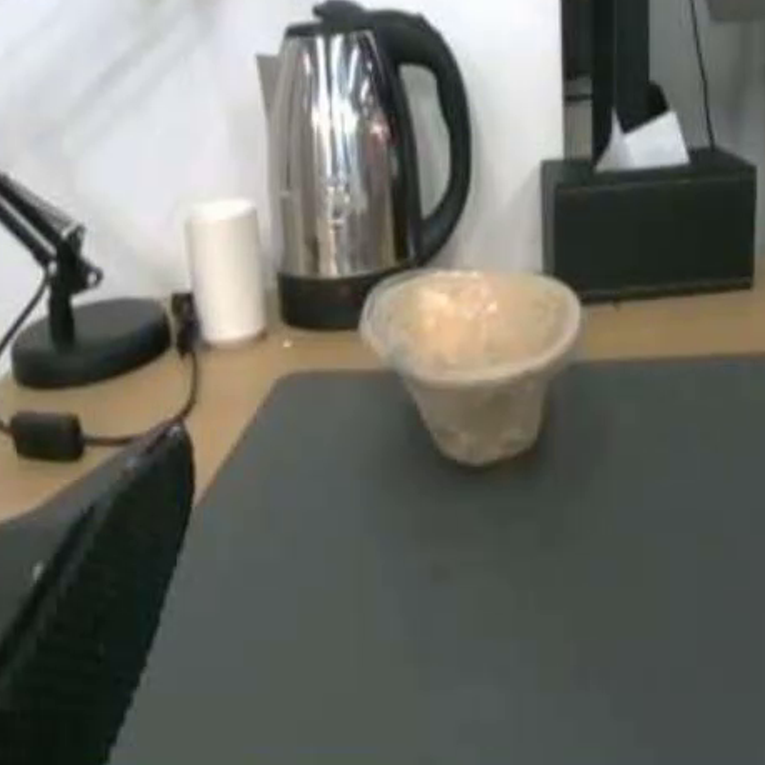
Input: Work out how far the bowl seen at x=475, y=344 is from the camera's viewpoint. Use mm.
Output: 613
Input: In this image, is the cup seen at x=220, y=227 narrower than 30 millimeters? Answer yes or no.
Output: no
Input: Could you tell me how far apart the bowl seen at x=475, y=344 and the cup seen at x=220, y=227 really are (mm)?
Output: 271
